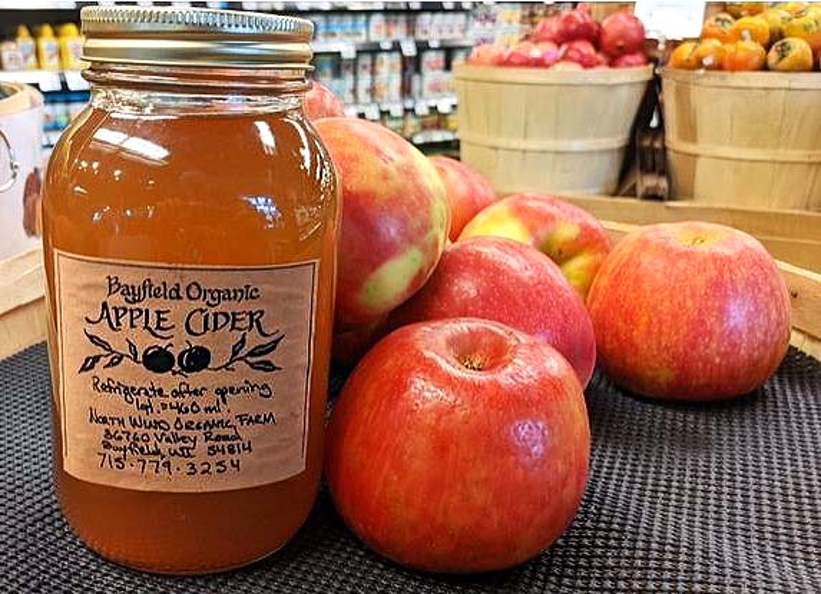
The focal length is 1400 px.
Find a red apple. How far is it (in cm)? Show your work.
Pixel: (460, 445)
Opposite edges: (328, 483), (583, 414)
Span in pixels = √((583 - 328)² + (483 - 414)²) = 264 px
Actual span ≈ 8.7 cm
Depth = focal length · actual span / span in pixels = 1400 · 8.7 / 264 = 46.1 cm
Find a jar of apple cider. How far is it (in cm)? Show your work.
Pixel: (189, 289)
Opposite edges: (185, 573), (194, 10)
Span in pixels = √((194 - 185)² + (573 - 10)²) = 563 px
Actual span ≈ 17.5 cm
Depth = focal length · actual span / span in pixels = 1400 · 17.5 / 563 = 43.5 cm
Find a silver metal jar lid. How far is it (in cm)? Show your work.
Pixel: (195, 37)
Opposite edges: (83, 32), (310, 40)
Span in pixels = √((310 - 83)² + (40 - 32)²) = 227 px
Actual span ≈ 6.7 cm
Depth = focal length · actual span / span in pixels = 1400 · 6.7 / 227 = 41.3 cm
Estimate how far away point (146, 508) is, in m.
0.447
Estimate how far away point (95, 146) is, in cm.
42.9
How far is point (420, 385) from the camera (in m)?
0.465
